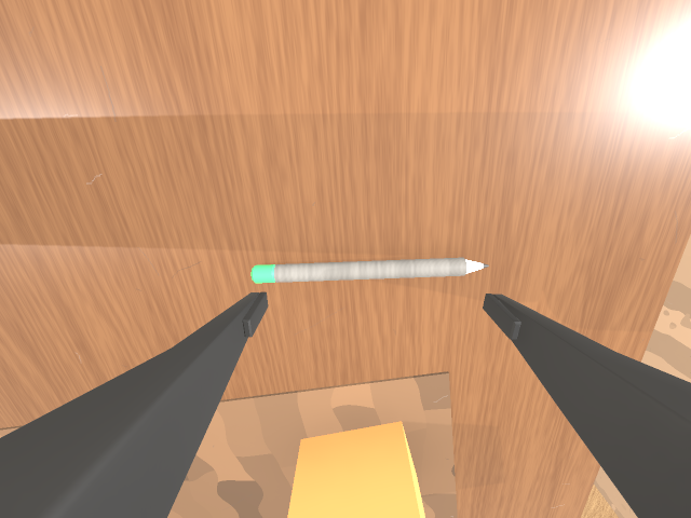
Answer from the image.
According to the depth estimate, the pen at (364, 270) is 11.8 centimeters from the camera.
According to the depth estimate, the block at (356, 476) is 13.9 centimeters from the camera.
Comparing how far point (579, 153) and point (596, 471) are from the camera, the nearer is point (579, 153).
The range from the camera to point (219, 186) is 11.4 centimeters.
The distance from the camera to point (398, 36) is 9.5 centimeters.
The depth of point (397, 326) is 13.8 centimeters.
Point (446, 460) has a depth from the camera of 17.1 centimeters.
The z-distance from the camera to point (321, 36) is 9.6 centimeters.
